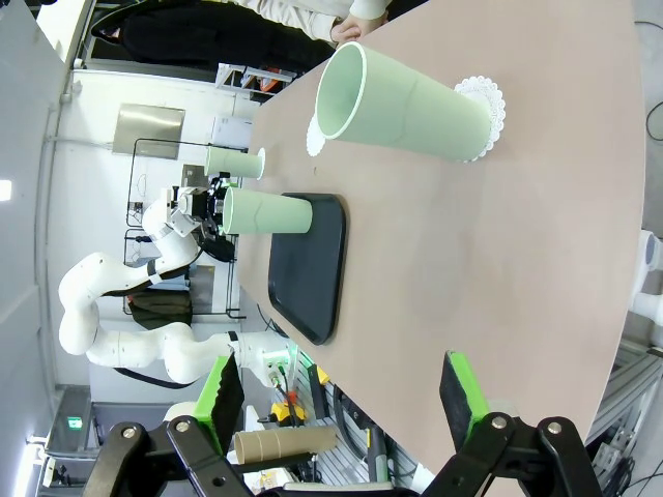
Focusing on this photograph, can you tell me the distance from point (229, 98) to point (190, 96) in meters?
0.477

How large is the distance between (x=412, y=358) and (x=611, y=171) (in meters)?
0.306

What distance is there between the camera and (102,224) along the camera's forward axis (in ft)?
12.002

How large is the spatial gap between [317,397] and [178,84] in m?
4.102

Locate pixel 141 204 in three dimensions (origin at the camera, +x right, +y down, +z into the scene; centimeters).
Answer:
(-214.7, -60.4, 383.6)

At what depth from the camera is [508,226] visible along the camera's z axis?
0.326m

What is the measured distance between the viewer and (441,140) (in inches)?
12.84

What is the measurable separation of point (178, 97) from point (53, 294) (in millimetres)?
2705

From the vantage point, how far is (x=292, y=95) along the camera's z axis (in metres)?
0.860

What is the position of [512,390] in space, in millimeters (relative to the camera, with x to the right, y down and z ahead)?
(168, 124, 309)

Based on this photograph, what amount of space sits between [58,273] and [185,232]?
3.809m

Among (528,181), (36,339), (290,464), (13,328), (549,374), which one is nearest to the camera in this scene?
(549,374)

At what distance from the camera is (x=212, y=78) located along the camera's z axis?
397.3 cm

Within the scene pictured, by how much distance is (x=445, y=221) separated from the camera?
1.315 feet

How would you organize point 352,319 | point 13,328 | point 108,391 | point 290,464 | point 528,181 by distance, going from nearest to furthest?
point 528,181 < point 352,319 < point 290,464 < point 13,328 < point 108,391

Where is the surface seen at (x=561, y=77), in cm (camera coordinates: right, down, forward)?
(20.4, -16.1, 26.3)

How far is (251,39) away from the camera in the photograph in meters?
2.058

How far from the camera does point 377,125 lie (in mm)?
289

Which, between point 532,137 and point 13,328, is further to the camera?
point 13,328

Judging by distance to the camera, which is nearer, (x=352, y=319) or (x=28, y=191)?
(x=352, y=319)

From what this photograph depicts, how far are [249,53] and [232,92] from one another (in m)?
2.157

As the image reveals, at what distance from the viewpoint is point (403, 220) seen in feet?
1.543

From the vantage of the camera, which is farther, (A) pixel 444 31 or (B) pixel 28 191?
(B) pixel 28 191
